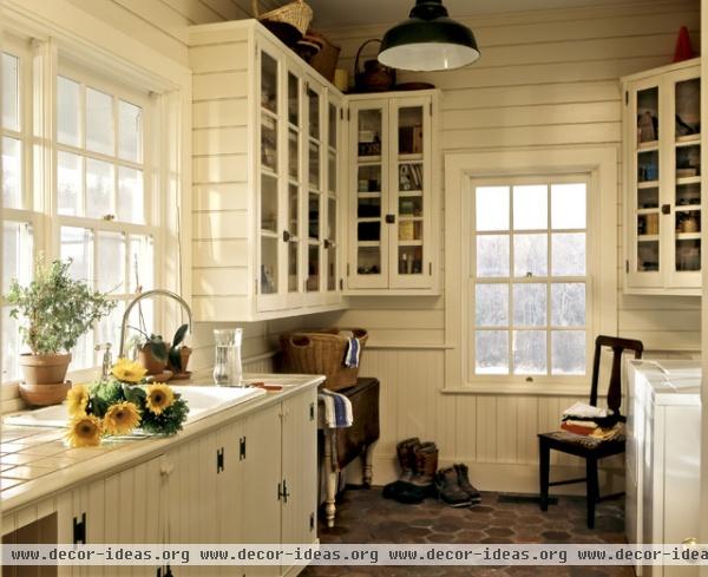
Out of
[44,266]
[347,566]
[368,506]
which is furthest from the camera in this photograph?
[368,506]

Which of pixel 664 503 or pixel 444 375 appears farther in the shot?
pixel 444 375

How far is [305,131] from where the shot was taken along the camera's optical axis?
4012 millimetres

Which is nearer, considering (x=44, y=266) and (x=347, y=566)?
(x=44, y=266)

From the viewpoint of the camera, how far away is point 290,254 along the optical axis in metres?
3.81

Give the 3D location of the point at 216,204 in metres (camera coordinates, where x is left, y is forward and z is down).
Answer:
(0.63, 3.34, -0.38)

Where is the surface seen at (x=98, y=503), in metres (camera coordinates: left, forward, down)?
(0.60, 1.72, 0.51)

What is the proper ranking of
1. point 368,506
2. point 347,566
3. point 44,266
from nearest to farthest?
point 44,266 → point 347,566 → point 368,506

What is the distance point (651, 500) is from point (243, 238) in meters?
2.06

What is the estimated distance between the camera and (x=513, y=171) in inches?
191

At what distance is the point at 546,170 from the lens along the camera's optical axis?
4812 millimetres

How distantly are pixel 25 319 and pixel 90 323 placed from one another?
25 centimetres

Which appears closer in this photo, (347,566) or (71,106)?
(71,106)

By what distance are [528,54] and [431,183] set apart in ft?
3.47

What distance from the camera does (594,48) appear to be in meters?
4.69

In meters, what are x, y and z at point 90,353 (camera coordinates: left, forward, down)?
(1.03, 2.84, 0.25)

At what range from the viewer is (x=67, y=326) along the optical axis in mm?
2377

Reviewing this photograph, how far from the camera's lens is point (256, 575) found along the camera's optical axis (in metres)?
2.72

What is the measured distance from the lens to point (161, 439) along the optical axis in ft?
6.61

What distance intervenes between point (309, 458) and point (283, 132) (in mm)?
1603

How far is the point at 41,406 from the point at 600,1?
13.3 ft

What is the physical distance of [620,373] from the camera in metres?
4.40

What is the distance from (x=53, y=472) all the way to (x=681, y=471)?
2.36 m
